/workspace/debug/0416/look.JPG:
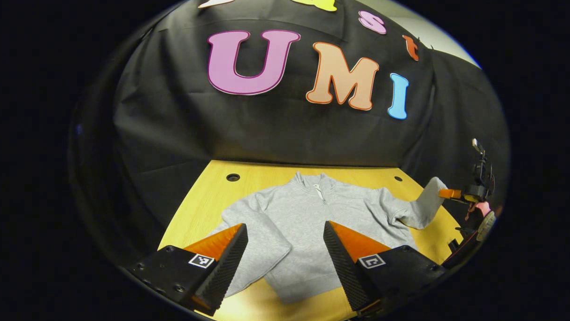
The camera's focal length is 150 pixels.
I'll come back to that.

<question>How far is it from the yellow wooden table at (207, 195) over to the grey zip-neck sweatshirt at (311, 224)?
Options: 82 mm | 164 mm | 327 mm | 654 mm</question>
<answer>327 mm</answer>
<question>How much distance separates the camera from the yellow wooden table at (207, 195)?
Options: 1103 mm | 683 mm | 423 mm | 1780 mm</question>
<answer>423 mm</answer>
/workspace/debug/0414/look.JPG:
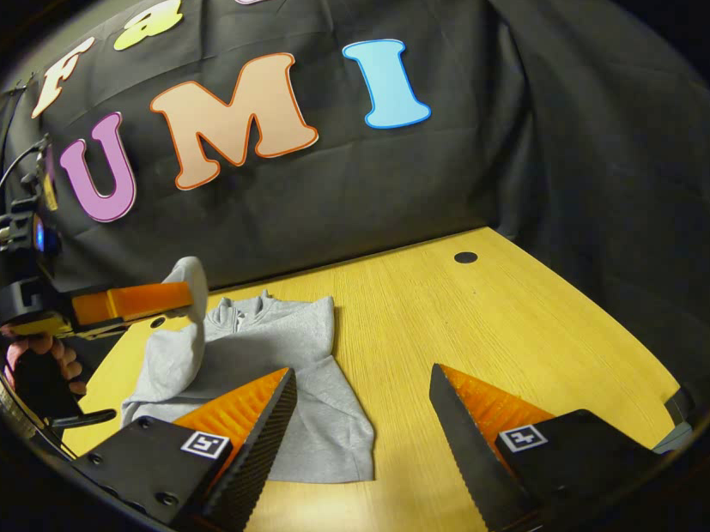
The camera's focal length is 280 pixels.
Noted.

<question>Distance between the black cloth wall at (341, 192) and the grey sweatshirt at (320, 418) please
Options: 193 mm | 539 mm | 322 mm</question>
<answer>539 mm</answer>
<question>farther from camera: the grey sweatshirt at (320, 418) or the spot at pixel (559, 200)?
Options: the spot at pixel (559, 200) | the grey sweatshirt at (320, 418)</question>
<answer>the spot at pixel (559, 200)</answer>
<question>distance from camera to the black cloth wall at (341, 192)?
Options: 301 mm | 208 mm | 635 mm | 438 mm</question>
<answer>635 mm</answer>
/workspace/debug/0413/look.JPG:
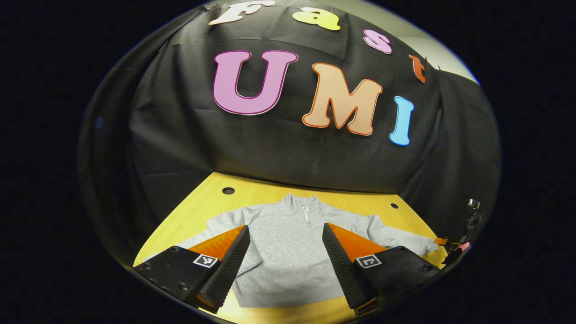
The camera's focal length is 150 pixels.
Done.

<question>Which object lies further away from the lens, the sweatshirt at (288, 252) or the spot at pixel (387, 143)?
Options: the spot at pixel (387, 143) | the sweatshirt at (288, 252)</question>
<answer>the spot at pixel (387, 143)</answer>
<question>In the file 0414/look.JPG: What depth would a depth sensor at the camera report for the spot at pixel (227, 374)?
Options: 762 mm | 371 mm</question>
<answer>371 mm</answer>
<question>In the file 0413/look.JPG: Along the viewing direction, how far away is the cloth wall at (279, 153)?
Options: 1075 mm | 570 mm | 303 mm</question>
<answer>570 mm</answer>
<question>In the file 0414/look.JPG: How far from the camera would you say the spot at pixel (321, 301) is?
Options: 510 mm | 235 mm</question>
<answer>510 mm</answer>
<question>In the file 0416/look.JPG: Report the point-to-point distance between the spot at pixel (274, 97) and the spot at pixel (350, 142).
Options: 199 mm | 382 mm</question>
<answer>382 mm</answer>
